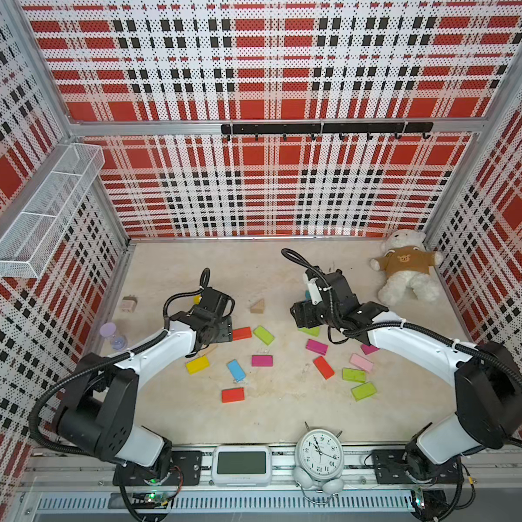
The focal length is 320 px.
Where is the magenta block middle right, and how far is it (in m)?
(311, 344), 0.947 m
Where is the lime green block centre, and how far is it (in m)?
(260, 332), 0.974 m
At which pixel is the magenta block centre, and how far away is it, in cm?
(256, 360), 91.9 cm
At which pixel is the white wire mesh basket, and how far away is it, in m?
(22, 252), 0.693 m
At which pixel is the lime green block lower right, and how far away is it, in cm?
(356, 375), 88.3 cm
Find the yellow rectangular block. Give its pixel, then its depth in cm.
(197, 364), 91.4 cm
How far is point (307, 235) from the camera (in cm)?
129.1
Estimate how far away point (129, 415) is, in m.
0.46
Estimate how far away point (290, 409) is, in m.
0.84
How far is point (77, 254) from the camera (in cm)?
98.6
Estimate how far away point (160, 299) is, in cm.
106.1
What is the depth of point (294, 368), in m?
0.91
